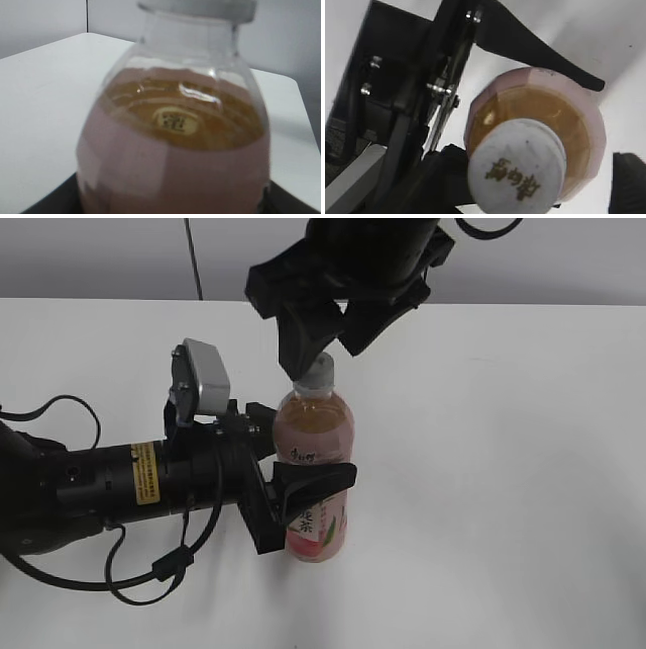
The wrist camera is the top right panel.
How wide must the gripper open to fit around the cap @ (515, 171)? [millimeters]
30 millimeters

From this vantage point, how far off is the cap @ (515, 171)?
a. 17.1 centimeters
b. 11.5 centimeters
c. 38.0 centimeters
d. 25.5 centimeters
b

